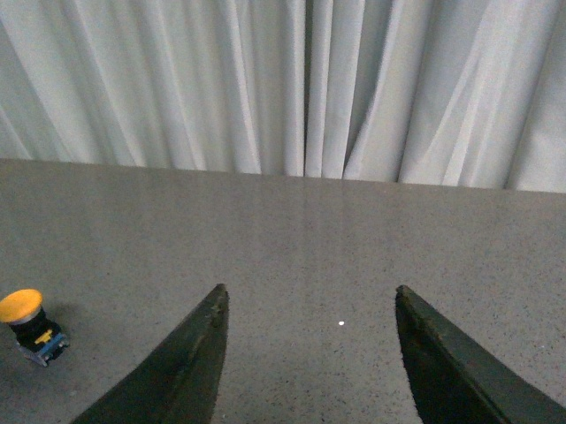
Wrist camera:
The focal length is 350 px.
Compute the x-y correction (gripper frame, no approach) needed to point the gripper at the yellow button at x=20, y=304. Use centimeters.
Left 25.2cm; down 16.3cm.
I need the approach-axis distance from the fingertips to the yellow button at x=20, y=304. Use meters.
0.162m.
